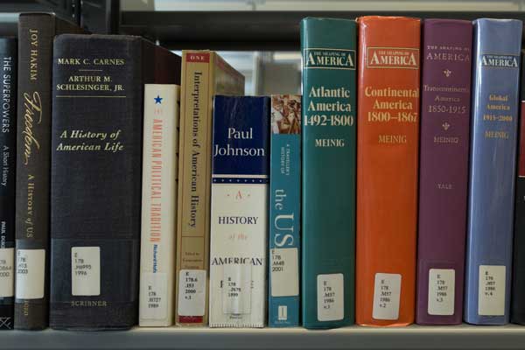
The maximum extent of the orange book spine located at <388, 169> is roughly 0.262 m.
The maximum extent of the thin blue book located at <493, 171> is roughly 0.257 m.
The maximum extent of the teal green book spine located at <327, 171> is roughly 0.261 m.
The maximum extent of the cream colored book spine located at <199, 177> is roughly 0.233 m.
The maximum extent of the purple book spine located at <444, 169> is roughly 0.260 m.
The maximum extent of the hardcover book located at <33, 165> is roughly 0.267 m.
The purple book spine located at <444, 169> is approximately 0.038 m in width.
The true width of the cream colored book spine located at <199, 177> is 0.025 m.
